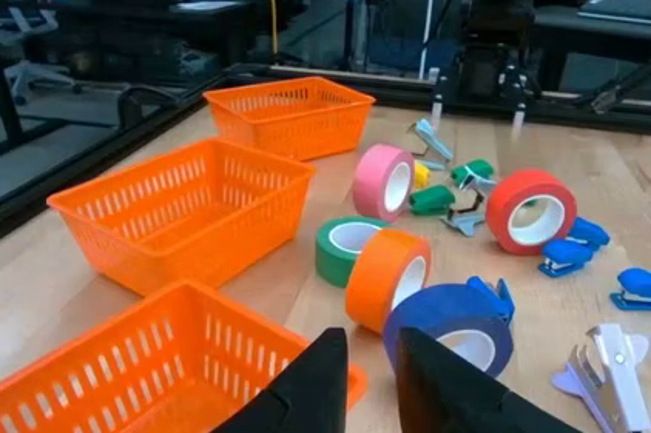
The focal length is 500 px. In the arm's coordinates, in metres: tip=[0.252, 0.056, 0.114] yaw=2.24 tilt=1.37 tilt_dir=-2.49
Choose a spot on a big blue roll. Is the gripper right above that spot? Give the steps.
Big blue roll: pixel (451, 322)
Going straight down, the gripper lands: below the picture
Error right in the picture ≈ 0.054 m
Error up in the picture ≈ 0.100 m
Picture right, in the arm's axes = (cos(yaw), sin(yaw)) = (cos(2.24), sin(2.24)) = (-0.620, 0.784)
Picture up, in the arm's axes = (-sin(yaw), cos(yaw)) = (-0.784, -0.620)
Move = error right * picture right + error up * picture up = 0.054 * (-0.620, 0.784) + 0.100 * (-0.784, -0.620) = (-0.112, -0.020) m
New position = tip + move = (0.252, 0.056) + (-0.112, -0.020) = (0.140, 0.036) m
Length of the move = sqrt((-0.112)^2 + (-0.020)^2) = 0.114 m
Lined up (within 0.02 m)? 0.114 >= 0.02, so no
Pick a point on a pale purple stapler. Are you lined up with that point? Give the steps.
Pale purple stapler: pixel (607, 376)
Going straight down, the gripper lands: below the picture
Error right in the picture ≈ 0.136 m
Error up in the picture ≈ 0.096 m
Picture right, in the arm's axes = (cos(yaw), sin(yaw)) = (cos(2.24), sin(2.24)) = (-0.620, 0.784)
Picture up, in the arm's axes = (-sin(yaw), cos(yaw)) = (-0.784, -0.620)
Move = error right * picture right + error up * picture up = 0.136 * (-0.620, 0.784) + 0.096 * (-0.784, -0.620) = (-0.160, 0.047) m
New position = tip + move = (0.252, 0.056) + (-0.160, 0.047) = (0.092, 0.103) m
Length of the move = sqrt((-0.160)^2 + 0.047^2) = 0.167 m
Lined up (within 0.02 m)? 0.167 >= 0.02, so no
